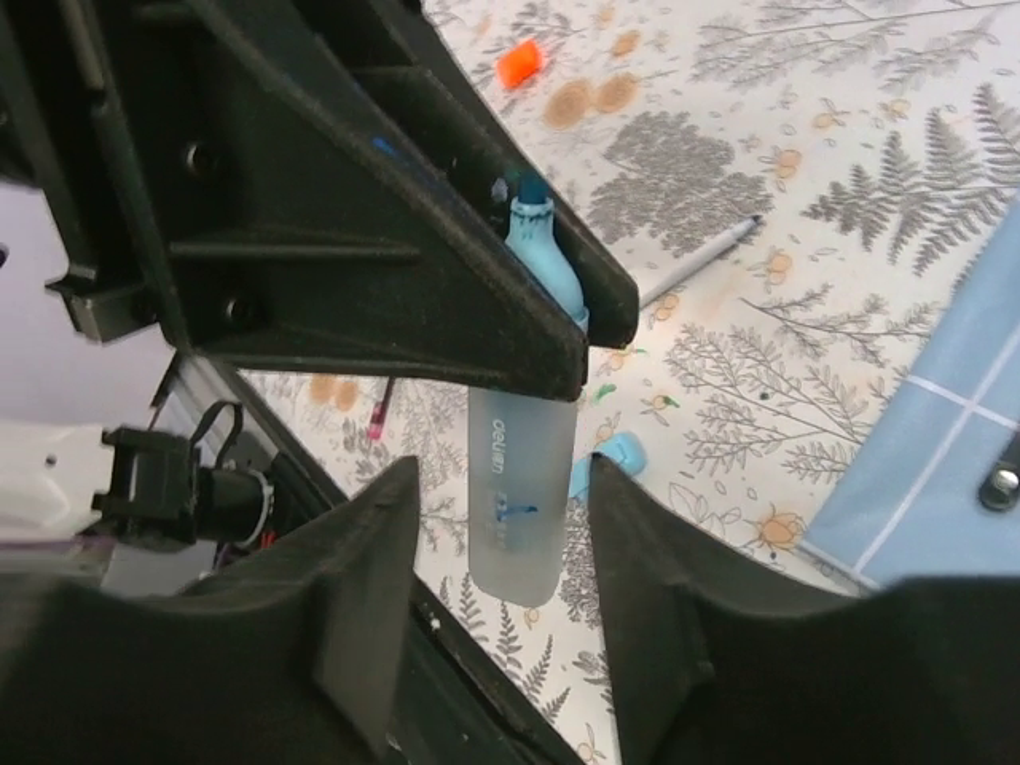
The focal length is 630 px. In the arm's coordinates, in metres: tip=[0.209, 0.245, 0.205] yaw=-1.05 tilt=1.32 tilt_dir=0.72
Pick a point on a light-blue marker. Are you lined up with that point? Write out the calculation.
Light-blue marker: at (520, 498)
Going straight down, the gripper lands at: (504, 470)
Error right in the image: about 0.010 m
Error up in the image: about -0.009 m
Image right, in the arm's axes = (cos(yaw), sin(yaw)) = (cos(-1.05), sin(-1.05)) = (0.498, -0.867)
Image up, in the arm's axes = (-sin(yaw), cos(yaw)) = (0.867, 0.498)
Move = error right * image right + error up * image up = 0.010 * (0.498, -0.867) + (-0.009) * (0.867, 0.498) = (-0.003, -0.013) m
New position = tip + move = (0.209, 0.245) + (-0.003, -0.013) = (0.206, 0.232) m
Distance to move = sqrt((-0.003)^2 + (-0.013)^2) = 0.013 m
Lined up (within 0.02 m)? 0.013 < 0.02, so yes
